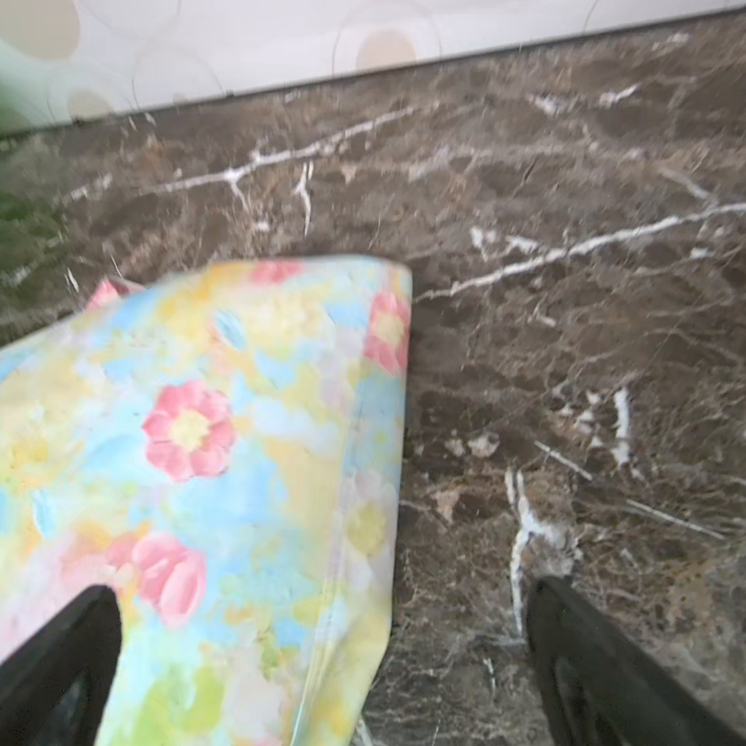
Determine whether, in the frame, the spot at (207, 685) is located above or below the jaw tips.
In the frame, the spot at (207, 685) is below the jaw tips.

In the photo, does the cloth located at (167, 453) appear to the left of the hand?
Yes.

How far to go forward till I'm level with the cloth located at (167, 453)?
Around 0.117 m to go.

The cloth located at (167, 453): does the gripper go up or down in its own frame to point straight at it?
It's down.

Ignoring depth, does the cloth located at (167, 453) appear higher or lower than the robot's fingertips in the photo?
In the photo, the cloth located at (167, 453) appears higher than the robot's fingertips.

